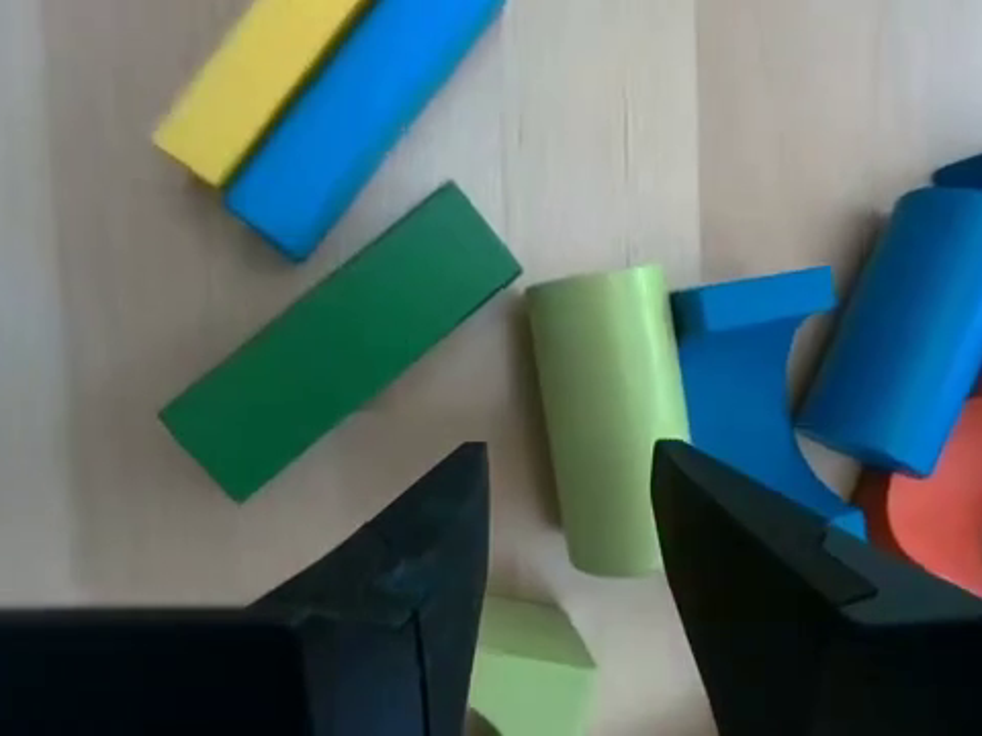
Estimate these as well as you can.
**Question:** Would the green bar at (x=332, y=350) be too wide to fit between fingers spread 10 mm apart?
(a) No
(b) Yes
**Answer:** b

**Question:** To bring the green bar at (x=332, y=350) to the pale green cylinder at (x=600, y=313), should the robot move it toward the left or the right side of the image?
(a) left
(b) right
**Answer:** b

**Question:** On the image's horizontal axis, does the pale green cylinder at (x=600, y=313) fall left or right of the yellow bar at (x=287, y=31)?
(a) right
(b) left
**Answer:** a

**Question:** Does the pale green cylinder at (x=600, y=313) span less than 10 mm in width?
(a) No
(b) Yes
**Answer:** a

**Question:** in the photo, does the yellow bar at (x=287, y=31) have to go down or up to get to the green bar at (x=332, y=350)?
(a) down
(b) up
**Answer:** a

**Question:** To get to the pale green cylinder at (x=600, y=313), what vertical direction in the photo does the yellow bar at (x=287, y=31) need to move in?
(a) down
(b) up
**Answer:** a

